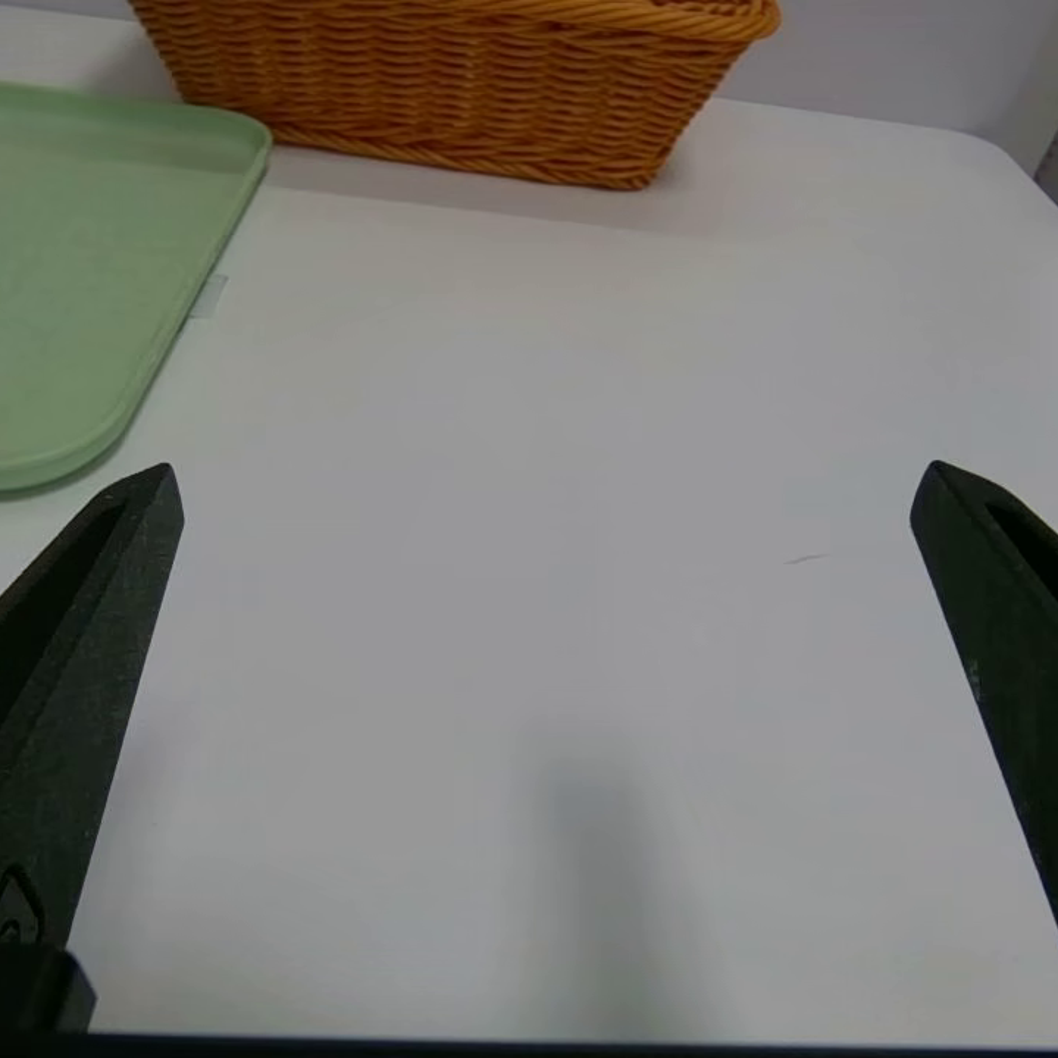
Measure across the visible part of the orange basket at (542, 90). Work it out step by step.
True span ≈ 23.6 cm
Edge pixels: (182, 94), (709, 94)
Span in pixels = 709 − 182 = 527 px
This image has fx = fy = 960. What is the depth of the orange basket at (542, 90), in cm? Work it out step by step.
Depth = focal length × true span ÷ span in pixels = 960 × 23.6 ÷ 527 = 43.0 cm
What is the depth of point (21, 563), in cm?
23.9
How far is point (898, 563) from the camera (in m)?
0.277
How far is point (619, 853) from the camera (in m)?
0.199
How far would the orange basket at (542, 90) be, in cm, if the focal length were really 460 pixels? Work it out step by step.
Depth = focal length × true span ÷ span in pixels = 460 × 23.6 ÷ 527 = 20.6 cm
